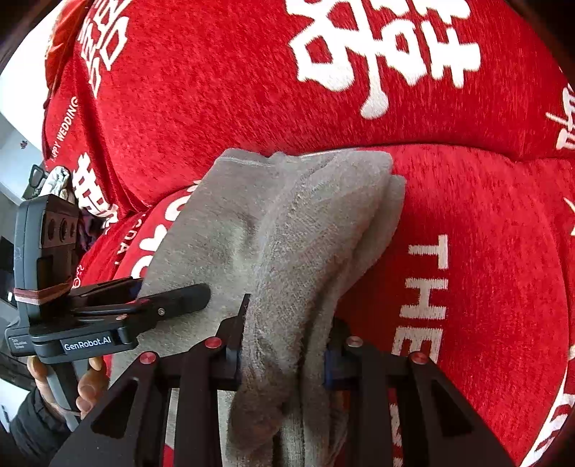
<question>From where this photo was taken, how far away is point (417,145)? (in centimetres)</question>
<answer>20.5 cm</answer>
<question>Based on this photo, what's the distance between point (245,159) and point (108,295)? (in centimetres)</question>
<answer>20.2 cm</answer>
<question>What's the depth of point (108,295) in this frame? (in centimetres)</question>
<answer>14.7 cm</answer>
<question>How far is point (245,159) from where the picture was taken? (in centimetres)</question>
<answer>23.8 cm</answer>
<question>From this vantage point, how far off is point (400,224)? (in centimetres)</question>
<answer>16.6 cm</answer>
